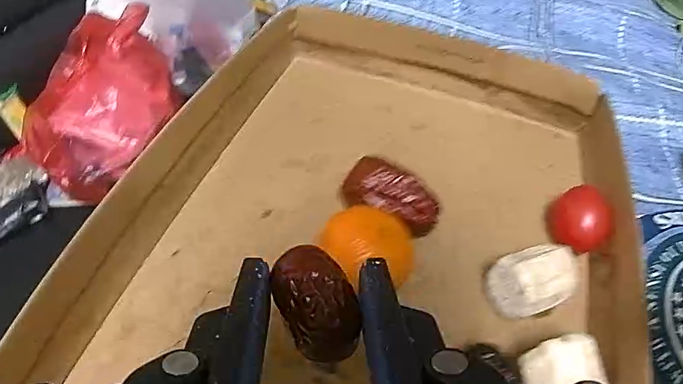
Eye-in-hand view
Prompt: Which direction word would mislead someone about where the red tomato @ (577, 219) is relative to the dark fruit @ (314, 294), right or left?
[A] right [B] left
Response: [B] left

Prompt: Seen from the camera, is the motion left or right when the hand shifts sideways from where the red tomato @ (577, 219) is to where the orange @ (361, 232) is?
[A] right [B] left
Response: [B] left

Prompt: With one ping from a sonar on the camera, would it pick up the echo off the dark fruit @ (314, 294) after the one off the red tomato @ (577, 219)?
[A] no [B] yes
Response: [A] no

